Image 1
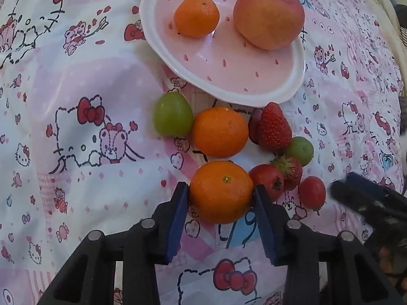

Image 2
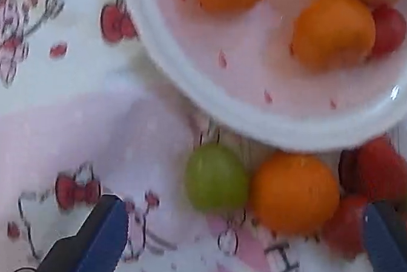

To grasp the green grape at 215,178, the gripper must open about 1.2 inches.
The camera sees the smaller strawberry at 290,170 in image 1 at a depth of 5.7 inches.
